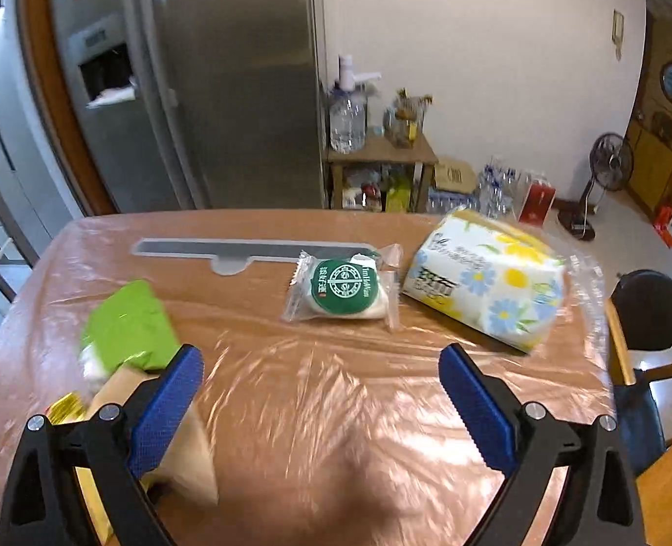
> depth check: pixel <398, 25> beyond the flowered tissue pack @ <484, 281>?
yes
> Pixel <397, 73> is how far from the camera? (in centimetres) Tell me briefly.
Estimated at 120.1 cm.
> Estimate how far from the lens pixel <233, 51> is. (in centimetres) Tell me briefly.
Roughly 60.9 cm from the viewpoint.
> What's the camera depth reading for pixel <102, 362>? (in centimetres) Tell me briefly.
Roughly 15.7 cm.
